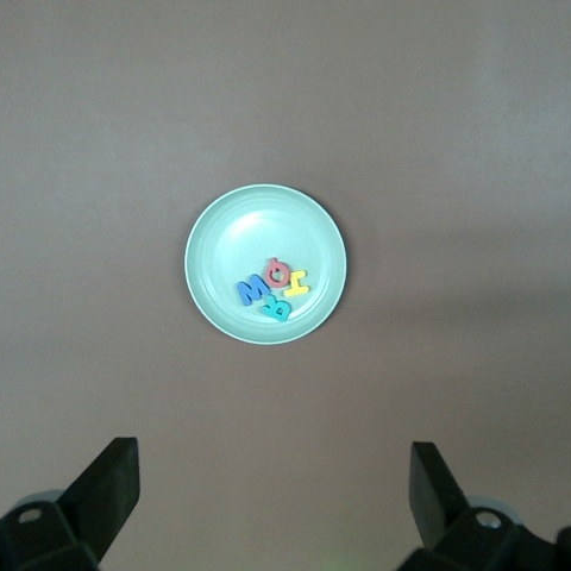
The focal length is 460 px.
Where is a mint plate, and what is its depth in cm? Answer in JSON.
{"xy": [265, 226], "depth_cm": 57.7}
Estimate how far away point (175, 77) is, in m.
0.548
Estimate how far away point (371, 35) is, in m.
0.537
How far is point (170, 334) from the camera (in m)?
0.609
